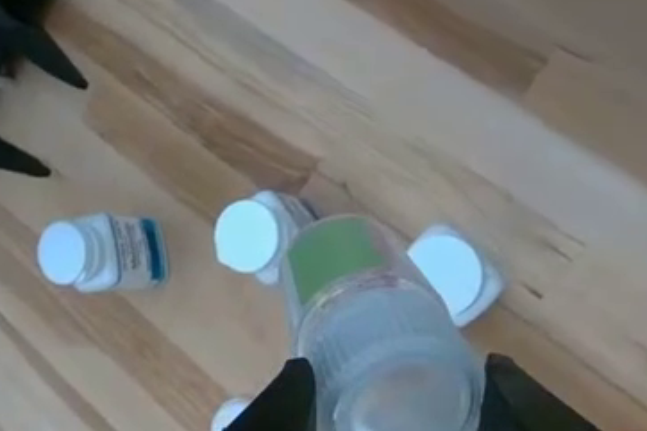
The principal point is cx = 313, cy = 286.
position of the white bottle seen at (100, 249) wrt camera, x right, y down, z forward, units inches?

(-5.4, -1.0, 14.3)

